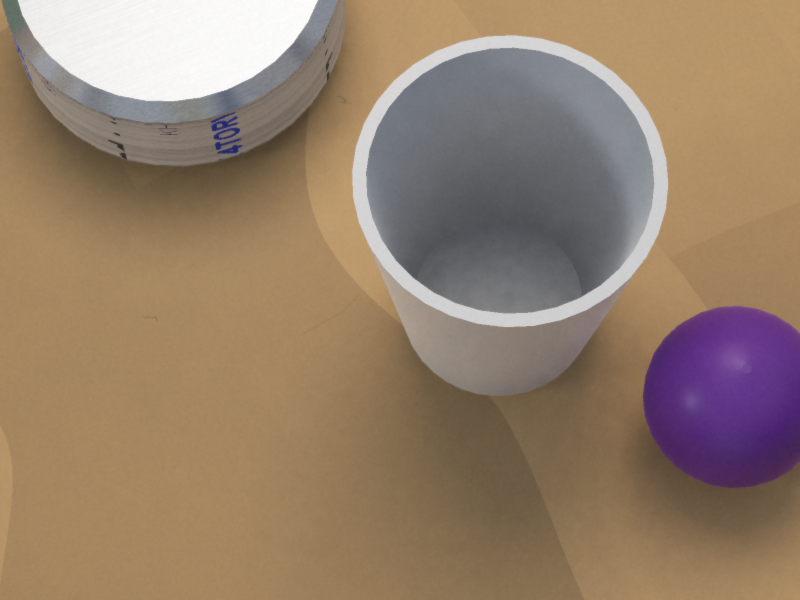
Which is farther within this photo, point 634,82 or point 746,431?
point 634,82

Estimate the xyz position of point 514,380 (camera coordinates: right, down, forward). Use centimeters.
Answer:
(2.7, 1.9, 54.3)

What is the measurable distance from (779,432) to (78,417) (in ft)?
0.56

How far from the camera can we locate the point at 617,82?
501 mm

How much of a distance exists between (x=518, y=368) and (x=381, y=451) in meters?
0.05

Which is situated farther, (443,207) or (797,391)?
(443,207)

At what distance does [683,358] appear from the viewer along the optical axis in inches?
20.71

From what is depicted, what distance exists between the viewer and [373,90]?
0.59m

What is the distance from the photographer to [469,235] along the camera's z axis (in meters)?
0.57

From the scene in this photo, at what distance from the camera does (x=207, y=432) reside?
1.837 ft

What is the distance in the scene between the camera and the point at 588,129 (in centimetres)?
52.1

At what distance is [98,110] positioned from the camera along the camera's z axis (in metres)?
0.56

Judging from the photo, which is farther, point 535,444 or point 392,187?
point 535,444

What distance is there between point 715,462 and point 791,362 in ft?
0.09

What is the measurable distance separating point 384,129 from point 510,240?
7.9cm

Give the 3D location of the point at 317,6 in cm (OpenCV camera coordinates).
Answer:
(-2.0, -7.2, 56.0)

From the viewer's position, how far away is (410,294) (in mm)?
487
